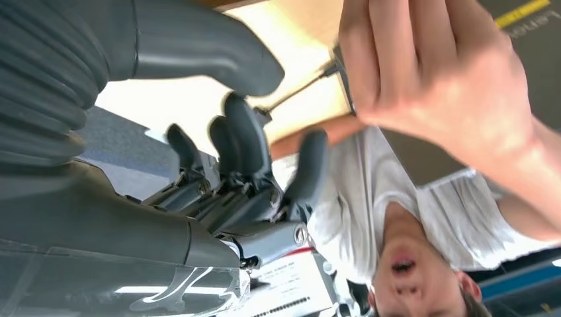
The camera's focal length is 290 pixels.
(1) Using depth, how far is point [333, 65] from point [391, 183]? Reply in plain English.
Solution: Straight-line distance, point [333, 65] to point [391, 183]: 0.272 m.
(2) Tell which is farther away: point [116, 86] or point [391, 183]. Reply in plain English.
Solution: Of the pair point [116, 86] and point [391, 183], the one farther out is point [391, 183].
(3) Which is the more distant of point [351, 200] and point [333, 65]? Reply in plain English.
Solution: Looking at point [351, 200] and point [333, 65], the one further back is point [351, 200].
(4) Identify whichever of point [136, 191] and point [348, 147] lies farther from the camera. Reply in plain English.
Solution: Comparing how far point [136, 191] and point [348, 147] are from the camera, the farther is point [136, 191].
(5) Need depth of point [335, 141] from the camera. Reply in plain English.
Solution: From the look of it, point [335, 141] is 0.658 m from the camera.
